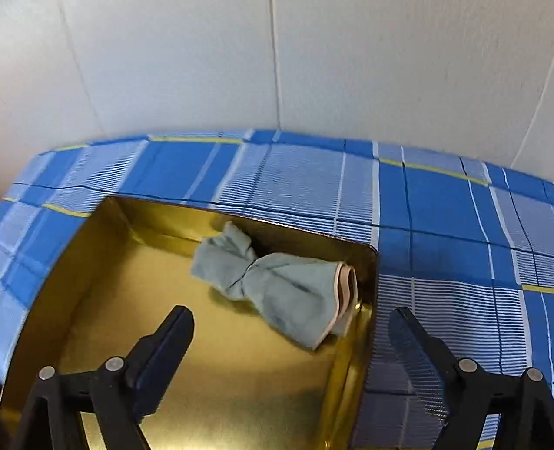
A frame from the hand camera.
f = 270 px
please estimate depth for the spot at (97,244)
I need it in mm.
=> 256 millimeters.
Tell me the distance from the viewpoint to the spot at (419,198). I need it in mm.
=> 282 millimeters.
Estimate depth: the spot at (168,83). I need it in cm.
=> 37.2 centimeters.
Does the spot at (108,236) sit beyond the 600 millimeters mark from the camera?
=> No.
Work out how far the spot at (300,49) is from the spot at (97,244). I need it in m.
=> 0.347 meters.
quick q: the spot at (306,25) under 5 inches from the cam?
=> No.
